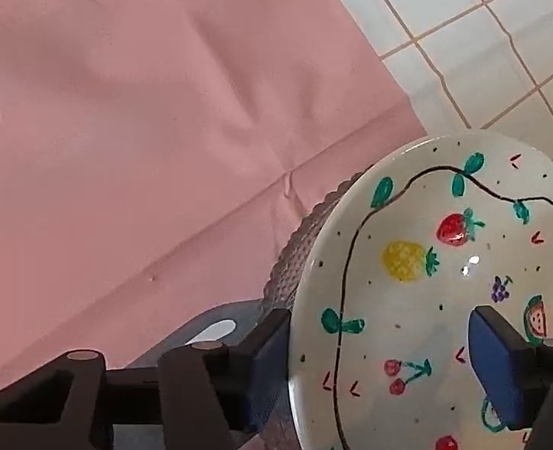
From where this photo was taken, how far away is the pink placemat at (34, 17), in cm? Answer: 17.9 centimeters
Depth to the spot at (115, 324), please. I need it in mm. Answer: 175 millimeters
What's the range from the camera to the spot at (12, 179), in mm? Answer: 171 millimeters
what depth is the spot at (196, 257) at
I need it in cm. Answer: 18.5 centimeters
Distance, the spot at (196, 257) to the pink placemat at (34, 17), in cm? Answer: 10.1 centimeters
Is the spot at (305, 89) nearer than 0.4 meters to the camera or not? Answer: yes
